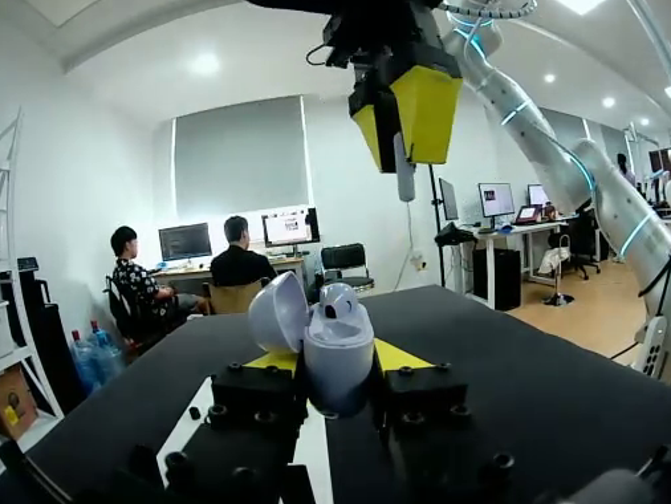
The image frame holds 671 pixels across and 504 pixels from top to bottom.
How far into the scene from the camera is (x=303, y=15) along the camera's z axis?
145.7 cm

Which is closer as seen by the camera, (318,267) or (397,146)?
(397,146)

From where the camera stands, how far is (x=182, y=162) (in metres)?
2.757

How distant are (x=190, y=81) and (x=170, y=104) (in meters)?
0.494

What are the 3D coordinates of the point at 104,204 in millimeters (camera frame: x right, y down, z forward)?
(-2079, -384, 1844)

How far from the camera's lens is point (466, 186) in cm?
283.0

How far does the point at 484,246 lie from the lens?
2.424 meters

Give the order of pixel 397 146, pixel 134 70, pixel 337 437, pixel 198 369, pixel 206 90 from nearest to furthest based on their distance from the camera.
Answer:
pixel 397 146 → pixel 337 437 → pixel 198 369 → pixel 134 70 → pixel 206 90

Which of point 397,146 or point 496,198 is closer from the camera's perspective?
point 397,146

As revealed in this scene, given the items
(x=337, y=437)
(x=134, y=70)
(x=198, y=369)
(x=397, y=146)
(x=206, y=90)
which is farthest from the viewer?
(x=206, y=90)

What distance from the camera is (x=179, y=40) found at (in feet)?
4.609

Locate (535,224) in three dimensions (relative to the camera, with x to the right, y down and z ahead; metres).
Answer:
(1.912, -0.232, 2.176)

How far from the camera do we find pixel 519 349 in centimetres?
30.0

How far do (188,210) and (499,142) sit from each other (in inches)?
147.78

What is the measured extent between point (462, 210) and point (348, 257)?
5.250 feet

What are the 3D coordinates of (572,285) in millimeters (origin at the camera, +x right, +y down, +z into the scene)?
(2478, 401, 2140)

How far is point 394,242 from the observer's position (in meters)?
2.961

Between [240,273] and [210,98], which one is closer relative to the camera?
[240,273]

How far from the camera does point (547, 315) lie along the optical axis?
1732 mm

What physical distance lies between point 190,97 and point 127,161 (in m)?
0.944

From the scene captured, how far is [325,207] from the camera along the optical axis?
9.502ft

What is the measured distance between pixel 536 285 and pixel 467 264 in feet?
3.004

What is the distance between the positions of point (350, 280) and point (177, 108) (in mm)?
2635
